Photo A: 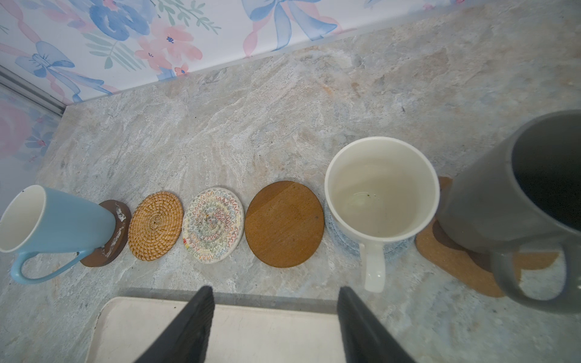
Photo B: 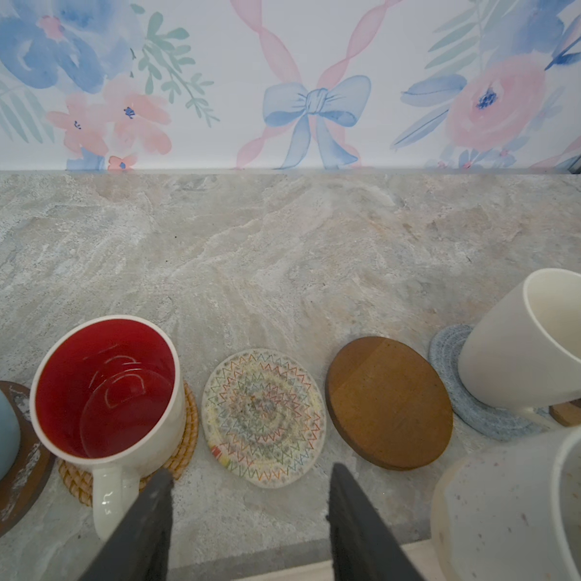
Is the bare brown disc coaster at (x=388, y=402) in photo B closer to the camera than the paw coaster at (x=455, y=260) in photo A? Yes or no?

No.

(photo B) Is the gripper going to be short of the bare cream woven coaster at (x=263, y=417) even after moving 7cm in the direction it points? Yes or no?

Yes.

